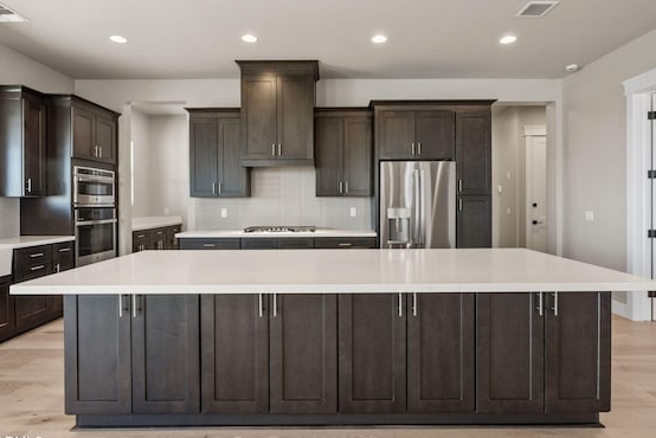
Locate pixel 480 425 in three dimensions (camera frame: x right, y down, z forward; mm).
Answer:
(782, 1060, 2244)

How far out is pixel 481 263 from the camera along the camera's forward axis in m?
2.53

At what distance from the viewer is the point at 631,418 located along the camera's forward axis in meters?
2.35

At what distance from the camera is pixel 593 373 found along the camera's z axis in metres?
2.15

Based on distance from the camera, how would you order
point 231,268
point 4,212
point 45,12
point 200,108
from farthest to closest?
point 200,108 → point 4,212 → point 45,12 → point 231,268

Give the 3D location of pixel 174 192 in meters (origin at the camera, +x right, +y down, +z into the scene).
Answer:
(-2.79, -0.49, 8.01)

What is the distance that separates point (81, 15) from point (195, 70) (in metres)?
1.57

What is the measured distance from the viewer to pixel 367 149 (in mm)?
5199

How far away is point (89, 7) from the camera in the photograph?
11.4ft

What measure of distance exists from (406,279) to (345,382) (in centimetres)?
62

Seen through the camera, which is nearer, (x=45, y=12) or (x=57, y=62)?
(x=45, y=12)

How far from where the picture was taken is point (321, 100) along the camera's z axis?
547 cm

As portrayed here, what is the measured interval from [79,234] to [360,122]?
10.9ft

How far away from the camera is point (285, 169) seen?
5.58 m

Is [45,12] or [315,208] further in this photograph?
[315,208]

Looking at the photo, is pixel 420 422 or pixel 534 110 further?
pixel 534 110

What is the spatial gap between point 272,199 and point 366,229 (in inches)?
49.5

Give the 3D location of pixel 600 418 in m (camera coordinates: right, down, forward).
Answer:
(1.48, 1.08, 2.36)

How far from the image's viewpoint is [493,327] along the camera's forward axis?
2.15m

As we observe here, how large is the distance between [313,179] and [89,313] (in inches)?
144

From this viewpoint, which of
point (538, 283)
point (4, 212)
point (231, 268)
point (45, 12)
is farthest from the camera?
point (4, 212)

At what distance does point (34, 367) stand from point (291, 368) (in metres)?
2.22

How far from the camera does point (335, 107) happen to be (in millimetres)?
5292
